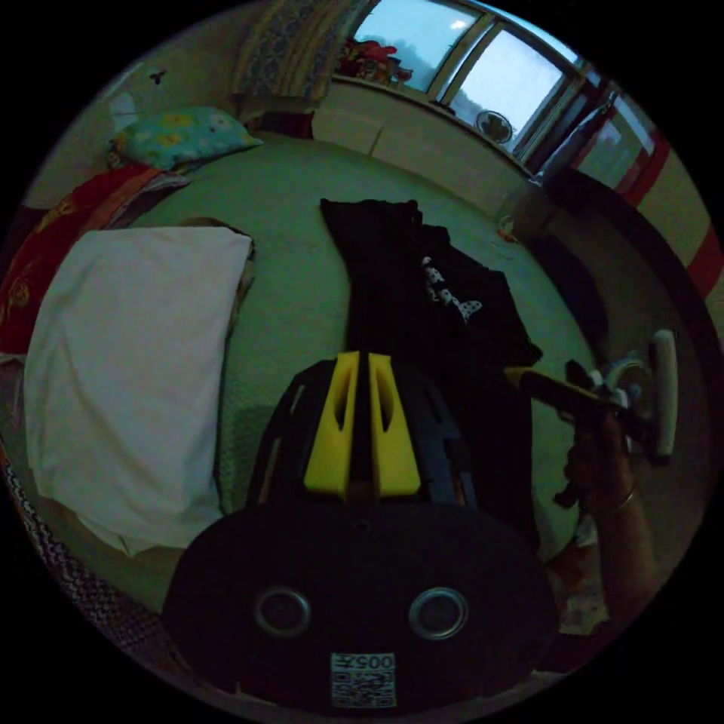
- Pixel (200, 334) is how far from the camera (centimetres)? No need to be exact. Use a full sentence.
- The camera is separated from pixel (200, 334) by 21 centimetres.
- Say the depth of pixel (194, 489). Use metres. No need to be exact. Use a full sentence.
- From the viewpoint of this photo, pixel (194, 489) is 0.16 metres away.
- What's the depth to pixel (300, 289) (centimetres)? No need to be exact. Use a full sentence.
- In this image, the depth of pixel (300, 289) is roughly 35 centimetres.
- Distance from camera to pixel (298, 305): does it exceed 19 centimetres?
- yes
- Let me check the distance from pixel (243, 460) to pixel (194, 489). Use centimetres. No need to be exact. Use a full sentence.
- Pixel (243, 460) and pixel (194, 489) sit about 8 centimetres from each other.
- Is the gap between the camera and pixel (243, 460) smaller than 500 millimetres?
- yes
